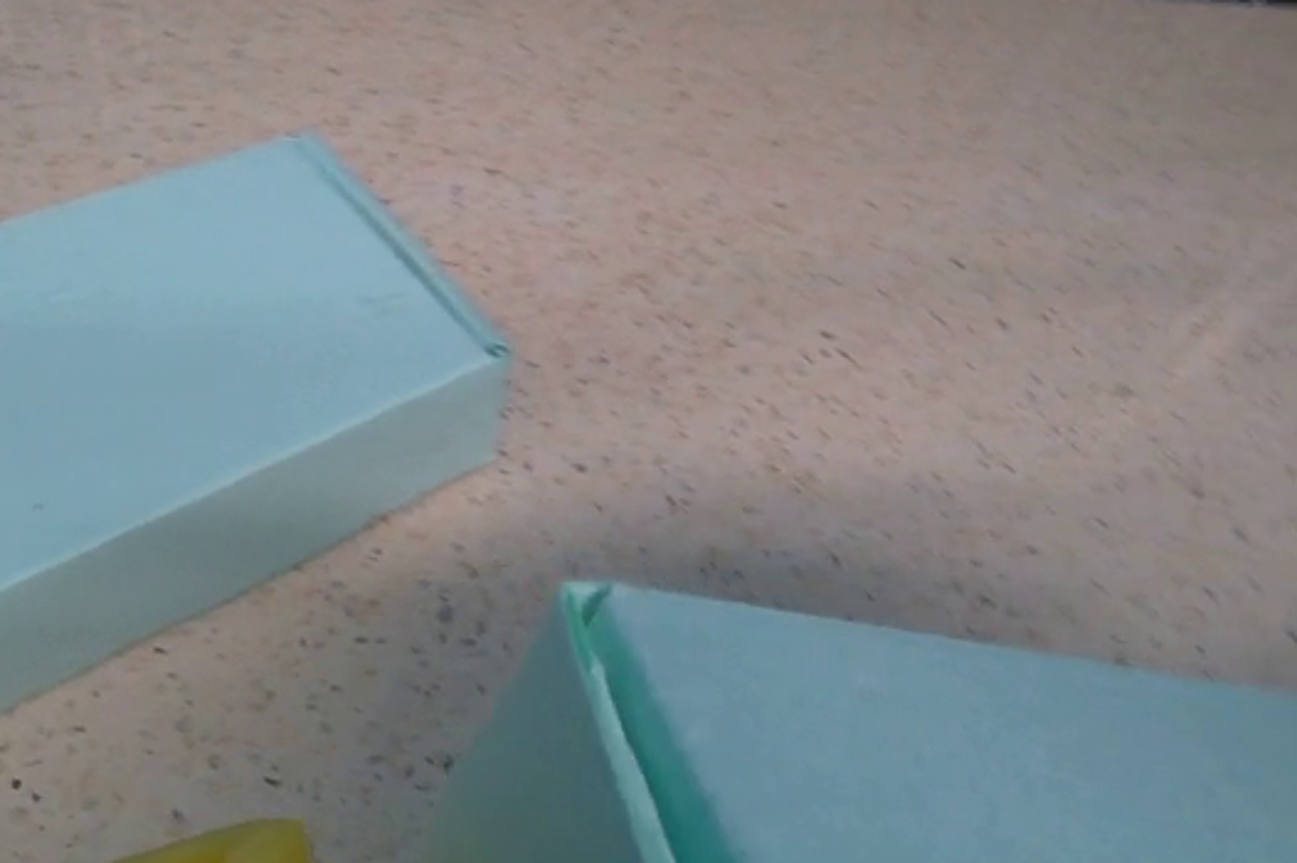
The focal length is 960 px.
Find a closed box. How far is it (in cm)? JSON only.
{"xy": [114, 425], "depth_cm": 21.2}
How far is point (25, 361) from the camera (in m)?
0.218
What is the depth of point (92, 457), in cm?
20.6
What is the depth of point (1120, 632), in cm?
27.4
